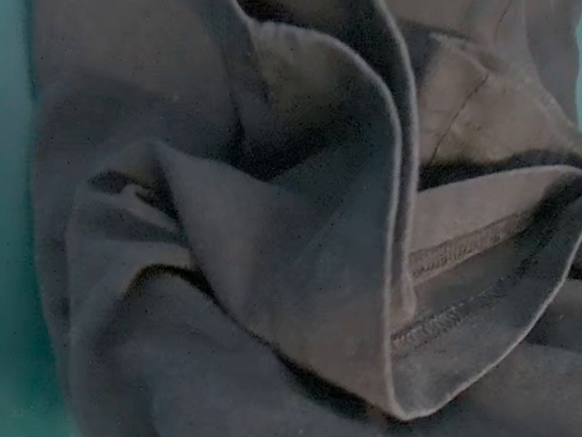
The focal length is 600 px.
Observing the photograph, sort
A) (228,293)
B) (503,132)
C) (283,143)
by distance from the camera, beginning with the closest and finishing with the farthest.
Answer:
(228,293) → (283,143) → (503,132)

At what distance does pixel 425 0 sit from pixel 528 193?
7.3cm

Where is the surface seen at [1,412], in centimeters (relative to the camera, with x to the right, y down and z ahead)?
(-7.8, 4.9, 15.6)

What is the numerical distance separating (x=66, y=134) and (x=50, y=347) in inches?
2.17

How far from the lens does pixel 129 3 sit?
0.602ft

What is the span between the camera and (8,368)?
0.159 metres

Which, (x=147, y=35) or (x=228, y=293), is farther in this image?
(x=147, y=35)

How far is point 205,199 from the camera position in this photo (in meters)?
0.150

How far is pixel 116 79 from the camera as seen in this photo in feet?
0.585

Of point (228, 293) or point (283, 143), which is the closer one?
point (228, 293)

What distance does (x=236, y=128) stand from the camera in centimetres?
18.3

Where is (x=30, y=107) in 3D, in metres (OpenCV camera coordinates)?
(-0.072, -0.027, 0.175)

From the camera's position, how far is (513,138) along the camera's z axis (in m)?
0.204

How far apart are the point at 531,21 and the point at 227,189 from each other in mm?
179

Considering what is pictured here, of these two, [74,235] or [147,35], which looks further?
[147,35]

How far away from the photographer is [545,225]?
0.204 m

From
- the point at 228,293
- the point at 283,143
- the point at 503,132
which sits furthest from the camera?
the point at 503,132

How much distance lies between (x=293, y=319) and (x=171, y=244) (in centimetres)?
3.5

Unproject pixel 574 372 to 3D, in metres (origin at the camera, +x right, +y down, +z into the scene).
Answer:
(0.083, 0.042, 0.167)

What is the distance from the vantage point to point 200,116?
18.2 centimetres

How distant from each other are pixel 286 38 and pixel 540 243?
10.6 centimetres

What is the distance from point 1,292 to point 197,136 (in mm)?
68

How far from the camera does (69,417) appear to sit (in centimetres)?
16.4
